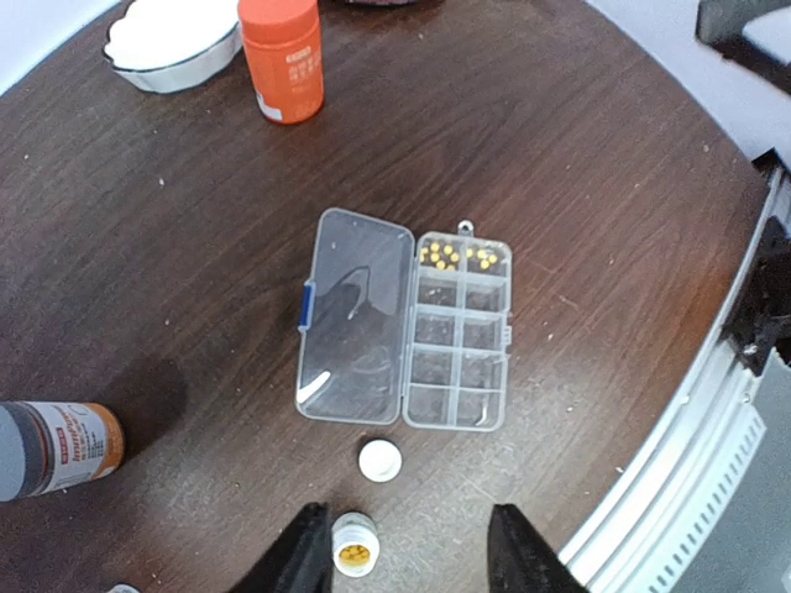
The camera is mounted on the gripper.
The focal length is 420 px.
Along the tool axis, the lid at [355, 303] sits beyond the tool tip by 17.7 cm.
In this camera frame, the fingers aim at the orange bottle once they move up.
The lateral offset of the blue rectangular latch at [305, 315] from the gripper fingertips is 6.1 cm to the left.
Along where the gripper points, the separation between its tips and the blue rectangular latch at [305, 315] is 14.9 cm.
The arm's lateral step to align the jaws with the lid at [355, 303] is 3.5 cm to the left.
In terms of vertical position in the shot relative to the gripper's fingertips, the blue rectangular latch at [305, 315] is further up.
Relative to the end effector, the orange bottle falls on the left.
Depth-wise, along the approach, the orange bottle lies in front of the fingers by 19.2 cm.
